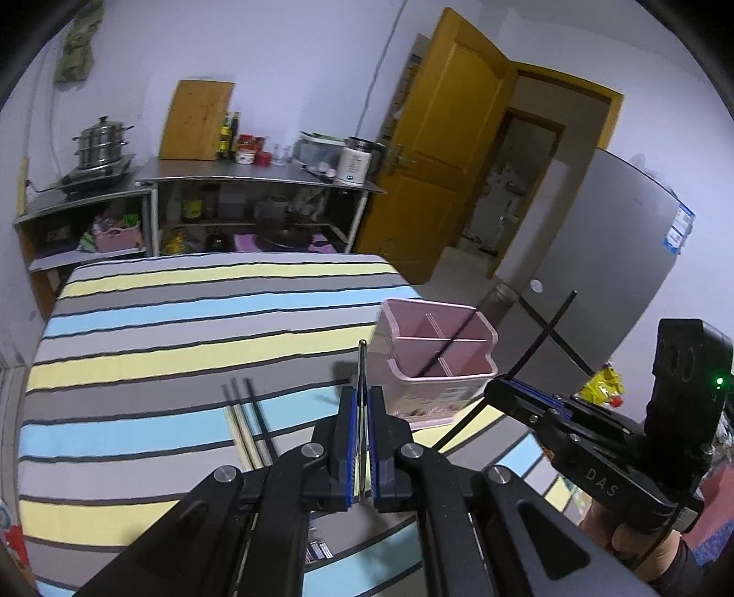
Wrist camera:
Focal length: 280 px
Prompt: For my depth test, please say which of the spot at pixel (152, 416) and the spot at pixel (207, 189) is the farther object. Answer in JSON.
Response: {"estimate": "spot at pixel (207, 189)"}

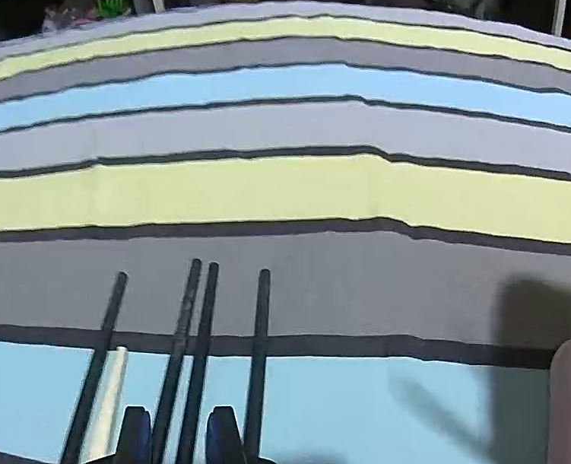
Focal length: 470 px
Prompt: For my depth test, please say which of the spot at pixel (458, 376) and the spot at pixel (74, 147) is the farther object. Answer in JSON.
Response: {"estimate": "spot at pixel (74, 147)"}

